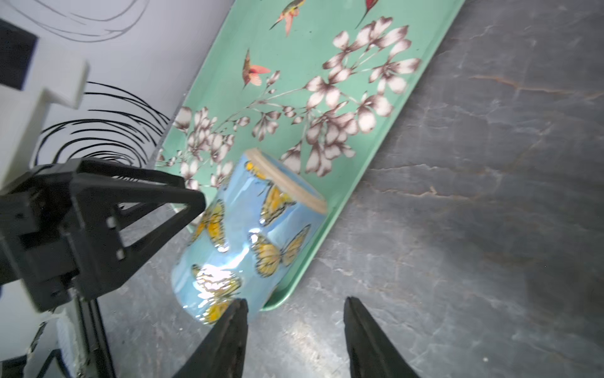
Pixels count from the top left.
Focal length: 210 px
Input: aim check on the blue butterfly mug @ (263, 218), tolerance 0.04 m
Format: JSON
Output: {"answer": true}
Input: From the tips of the fingers, how far forward along the approach axis is the green floral tray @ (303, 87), in metres? Format: JSON
Output: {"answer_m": 0.205}
Input: For alignment with the green floral tray, what lateral step should the arm take, in metres? Format: JSON Use signs: + is right.
Output: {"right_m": 0.012}
Input: So how far away from us is the blue butterfly mug in this picture, in metres? Format: JSON
Output: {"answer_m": 0.138}
